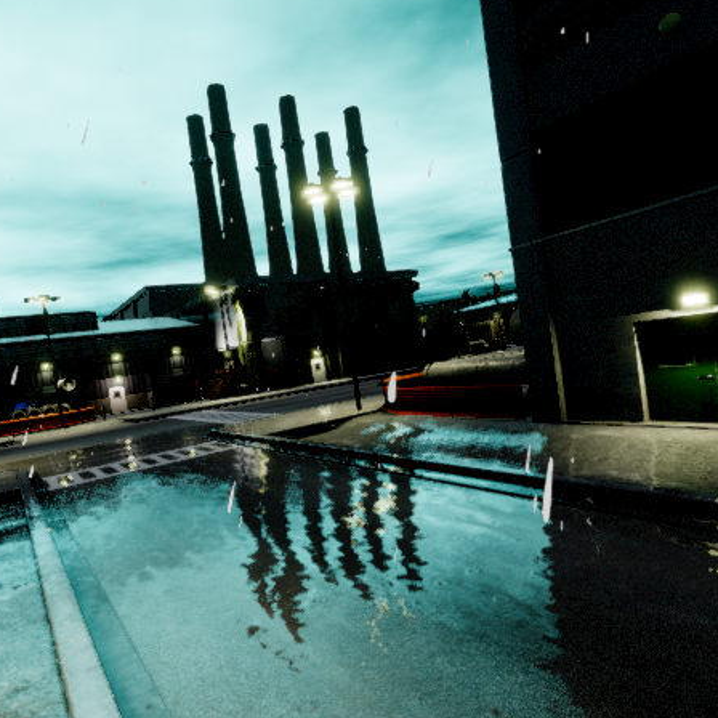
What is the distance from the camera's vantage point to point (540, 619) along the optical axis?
528 centimetres

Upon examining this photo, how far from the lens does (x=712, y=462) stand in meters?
10.2

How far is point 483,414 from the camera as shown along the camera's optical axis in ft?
56.4

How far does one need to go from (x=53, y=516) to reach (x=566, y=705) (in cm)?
1138

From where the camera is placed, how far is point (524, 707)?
4.06 meters

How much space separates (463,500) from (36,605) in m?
7.10

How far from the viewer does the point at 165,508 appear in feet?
36.4

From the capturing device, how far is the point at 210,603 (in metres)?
6.29

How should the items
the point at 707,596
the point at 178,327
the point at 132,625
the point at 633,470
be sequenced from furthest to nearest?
the point at 178,327 → the point at 633,470 → the point at 132,625 → the point at 707,596

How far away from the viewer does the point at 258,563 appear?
293 inches

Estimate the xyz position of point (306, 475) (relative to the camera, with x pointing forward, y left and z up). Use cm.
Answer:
(1277, 137, -298)

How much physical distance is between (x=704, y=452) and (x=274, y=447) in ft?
37.9

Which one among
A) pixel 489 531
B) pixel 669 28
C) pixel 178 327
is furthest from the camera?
pixel 178 327

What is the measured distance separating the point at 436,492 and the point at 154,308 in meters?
67.9

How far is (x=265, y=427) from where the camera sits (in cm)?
2132

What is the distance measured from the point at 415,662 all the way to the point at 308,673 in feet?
3.30

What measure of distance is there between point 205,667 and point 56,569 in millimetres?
3814

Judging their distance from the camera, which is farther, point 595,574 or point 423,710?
point 595,574

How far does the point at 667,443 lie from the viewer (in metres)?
11.3

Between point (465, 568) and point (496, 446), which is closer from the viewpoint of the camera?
point (465, 568)

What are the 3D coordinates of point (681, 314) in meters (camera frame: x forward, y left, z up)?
(12.45, -7.23, 0.94)

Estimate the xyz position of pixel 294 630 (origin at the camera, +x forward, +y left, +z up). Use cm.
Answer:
(547, 73, -299)
